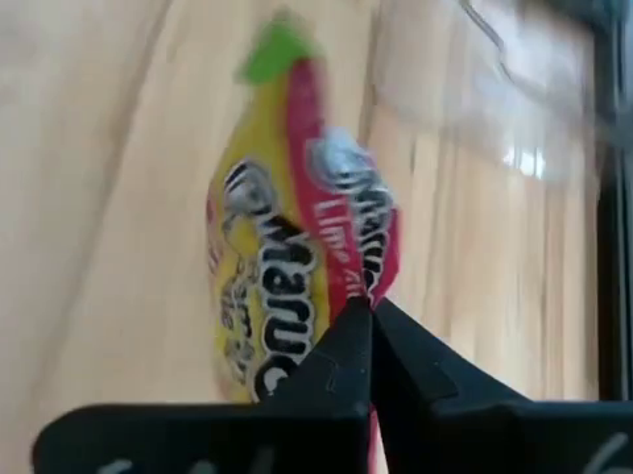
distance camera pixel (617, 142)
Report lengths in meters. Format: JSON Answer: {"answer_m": 0.384}
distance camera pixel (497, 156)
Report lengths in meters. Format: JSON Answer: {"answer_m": 0.344}
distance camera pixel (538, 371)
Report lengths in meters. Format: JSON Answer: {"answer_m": 0.317}
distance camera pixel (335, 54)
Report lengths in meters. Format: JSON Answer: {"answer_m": 0.298}
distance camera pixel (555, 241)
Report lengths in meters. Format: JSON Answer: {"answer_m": 0.353}
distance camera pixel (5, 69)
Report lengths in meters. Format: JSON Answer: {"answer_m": 0.215}
